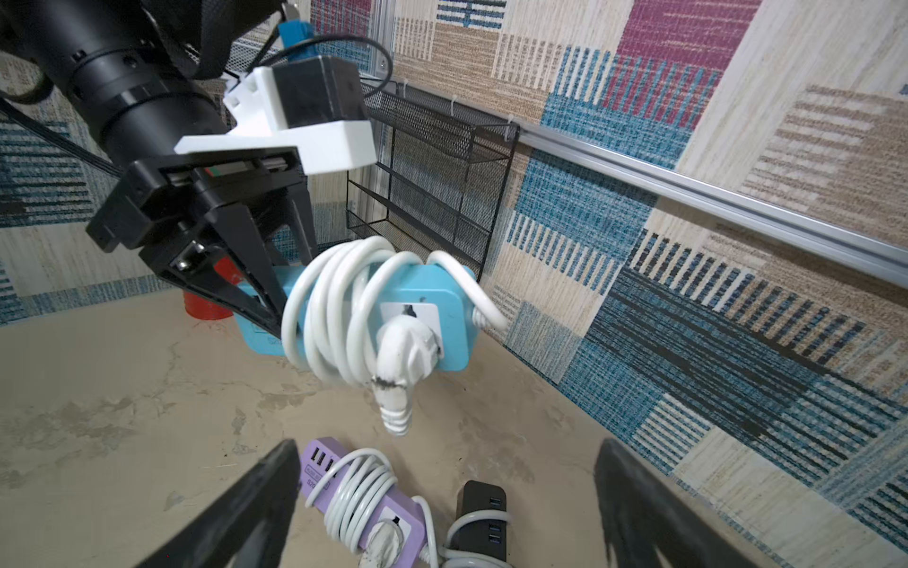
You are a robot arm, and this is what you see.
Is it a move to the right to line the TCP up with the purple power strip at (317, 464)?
Nope
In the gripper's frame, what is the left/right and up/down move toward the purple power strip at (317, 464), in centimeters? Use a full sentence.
The sideways and vertical offset from the gripper's axis to the purple power strip at (317, 464) is 14.7 centimeters to the left and 23.8 centimeters down.
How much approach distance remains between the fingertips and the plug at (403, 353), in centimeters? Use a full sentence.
Counting only the direction the gripper points, the plug at (403, 353) is ahead of the jaw tips by 6.5 centimeters.
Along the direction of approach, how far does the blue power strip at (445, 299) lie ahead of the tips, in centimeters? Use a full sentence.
The gripper's remaining advance to be level with the blue power strip at (445, 299) is 8.1 centimeters.
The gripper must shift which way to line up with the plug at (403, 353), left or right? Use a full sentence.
The plug at (403, 353) is positioned to the gripper's left.
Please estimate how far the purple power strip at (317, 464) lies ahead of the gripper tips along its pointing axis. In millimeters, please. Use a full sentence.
Counting only the direction the gripper points, the purple power strip at (317, 464) is ahead of the jaw tips by 167 millimeters.
